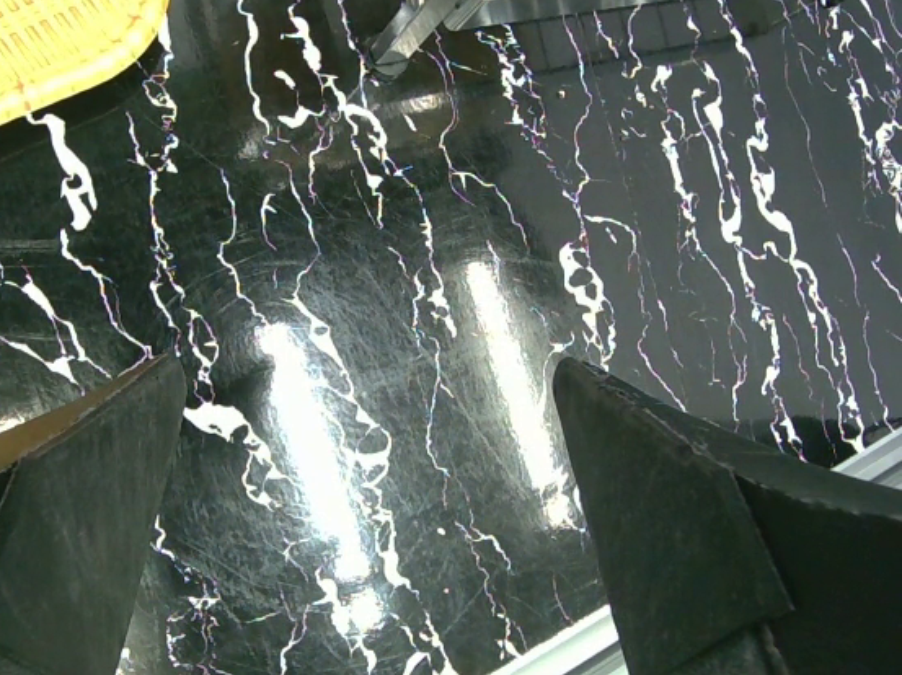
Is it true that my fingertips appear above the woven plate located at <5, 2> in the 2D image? no
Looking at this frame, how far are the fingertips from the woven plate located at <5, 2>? approx. 0.242 m
